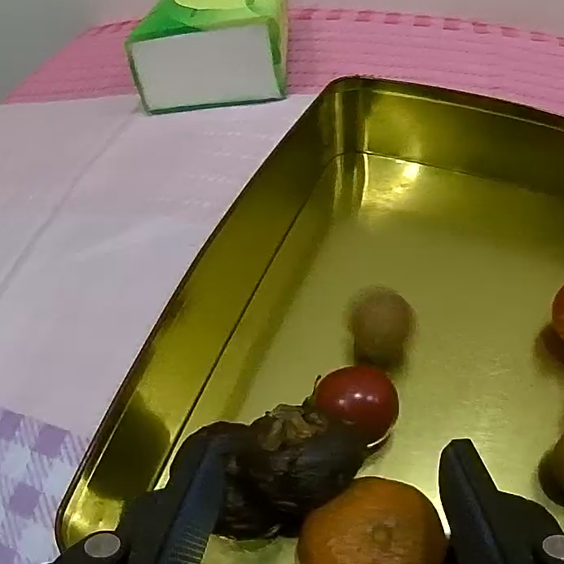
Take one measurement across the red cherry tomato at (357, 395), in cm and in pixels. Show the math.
True size: about 2.6 cm
Edge pixels: (327, 375), (394, 421)
Apparent size = sqrt((394 - 327)^2 + (421 - 375)^2) = 81 px
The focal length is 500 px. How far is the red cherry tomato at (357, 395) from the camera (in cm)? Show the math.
Depth = focal length * true size / apparent size = 500 * 2.6 / 81 = 16.0 cm
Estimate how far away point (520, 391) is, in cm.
17.7
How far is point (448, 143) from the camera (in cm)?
23.9
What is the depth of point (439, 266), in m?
0.21
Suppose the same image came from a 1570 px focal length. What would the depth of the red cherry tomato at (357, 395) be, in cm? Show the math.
Depth = focal length * true size / apparent size = 1570 * 2.6 / 81 = 50.4 cm
